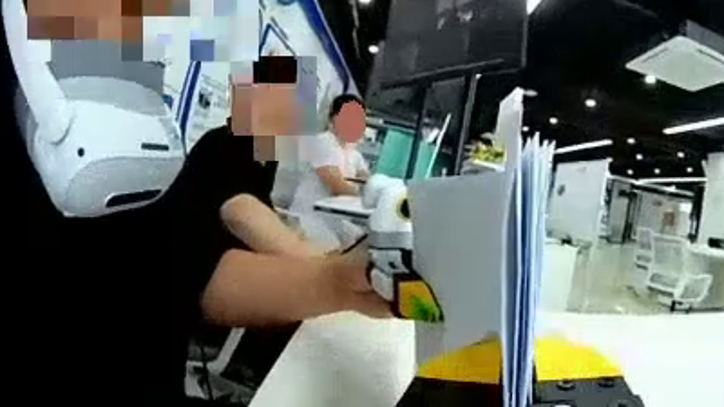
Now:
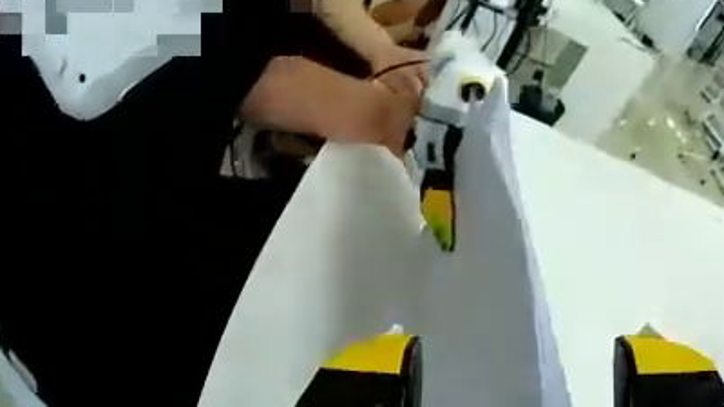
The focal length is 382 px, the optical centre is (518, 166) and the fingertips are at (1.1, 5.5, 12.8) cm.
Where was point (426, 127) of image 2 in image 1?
[381, 254]
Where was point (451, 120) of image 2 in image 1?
[400, 243]
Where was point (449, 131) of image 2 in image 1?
[402, 252]
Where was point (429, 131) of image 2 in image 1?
[385, 256]
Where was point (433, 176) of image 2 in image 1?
[402, 276]
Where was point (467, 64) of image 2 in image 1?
[396, 189]
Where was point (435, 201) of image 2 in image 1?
[411, 290]
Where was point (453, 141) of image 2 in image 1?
[408, 255]
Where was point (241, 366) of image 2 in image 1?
out of view
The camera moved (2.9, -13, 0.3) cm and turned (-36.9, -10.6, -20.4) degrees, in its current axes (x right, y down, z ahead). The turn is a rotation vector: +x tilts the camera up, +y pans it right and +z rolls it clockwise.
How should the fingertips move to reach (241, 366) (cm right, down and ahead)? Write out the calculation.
Same point in image 1: out of view, so can't triangulate
Depth: about 21.0 cm
Right of the camera: about -21.8 cm
Down from the camera: about 15.8 cm
Offset = (right, down, depth) - fingertips = (-21.8, 15.8, 21.0) - (1.1, 5.5, 12.8) = (-22.9, 10.3, 8.2) cm
Would closing now pinch that exact spot? no
